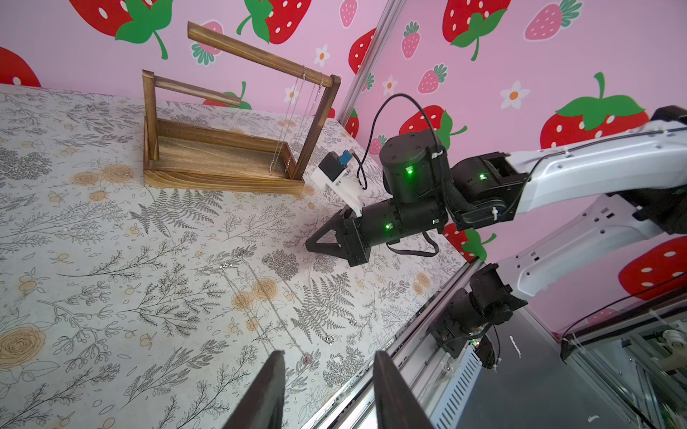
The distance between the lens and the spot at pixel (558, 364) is 57 cm.
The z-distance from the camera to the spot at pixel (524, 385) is 49 cm.
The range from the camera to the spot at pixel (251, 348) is 32 cm.
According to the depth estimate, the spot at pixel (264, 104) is 77 cm from the camera.
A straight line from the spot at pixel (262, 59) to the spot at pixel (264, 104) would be 44 cm long.
